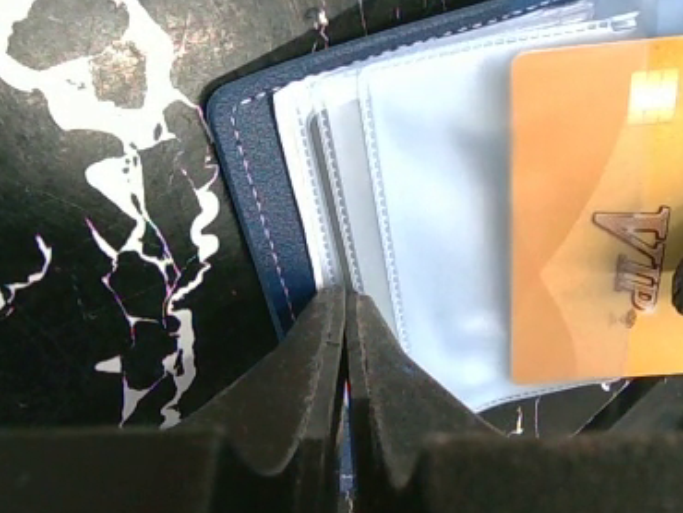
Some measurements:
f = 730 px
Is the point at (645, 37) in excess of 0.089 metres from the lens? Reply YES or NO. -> YES
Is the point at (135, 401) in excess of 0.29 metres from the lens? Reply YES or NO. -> NO
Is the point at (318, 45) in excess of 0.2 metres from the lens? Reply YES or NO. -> NO
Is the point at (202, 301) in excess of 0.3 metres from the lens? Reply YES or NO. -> NO
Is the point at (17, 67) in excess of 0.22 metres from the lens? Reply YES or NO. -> NO
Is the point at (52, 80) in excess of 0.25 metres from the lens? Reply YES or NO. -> NO
